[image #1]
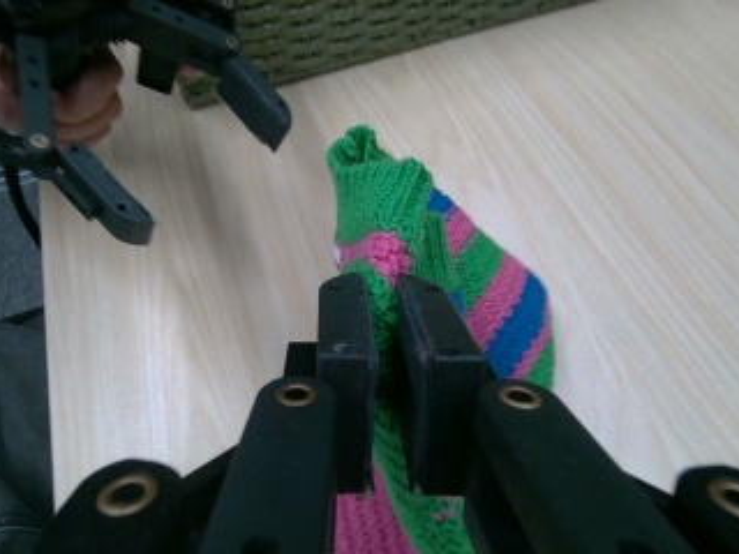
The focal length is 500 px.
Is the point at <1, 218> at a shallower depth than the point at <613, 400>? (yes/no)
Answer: No.
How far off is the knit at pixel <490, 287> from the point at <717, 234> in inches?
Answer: 5.4
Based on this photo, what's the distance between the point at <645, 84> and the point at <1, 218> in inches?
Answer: 51.0
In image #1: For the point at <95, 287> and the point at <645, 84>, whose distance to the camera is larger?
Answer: point at <645, 84>
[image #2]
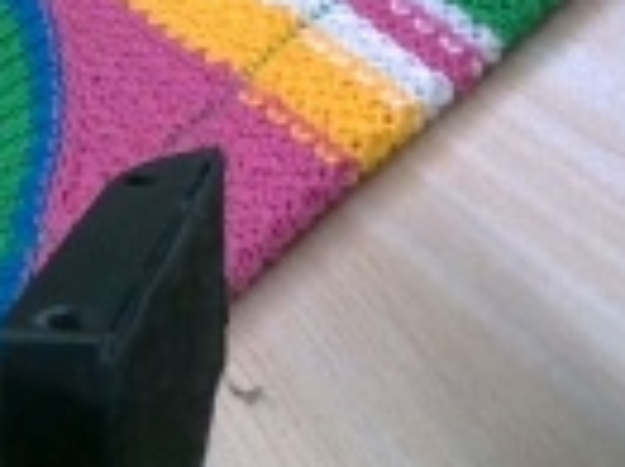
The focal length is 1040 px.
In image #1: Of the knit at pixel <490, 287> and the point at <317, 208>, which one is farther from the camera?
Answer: point at <317, 208>
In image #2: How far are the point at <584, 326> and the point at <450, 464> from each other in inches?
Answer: 1.1
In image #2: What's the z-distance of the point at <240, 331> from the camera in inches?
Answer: 6.5
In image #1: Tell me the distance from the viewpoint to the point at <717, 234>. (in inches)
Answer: 11.0
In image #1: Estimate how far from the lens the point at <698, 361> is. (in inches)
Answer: 9.6
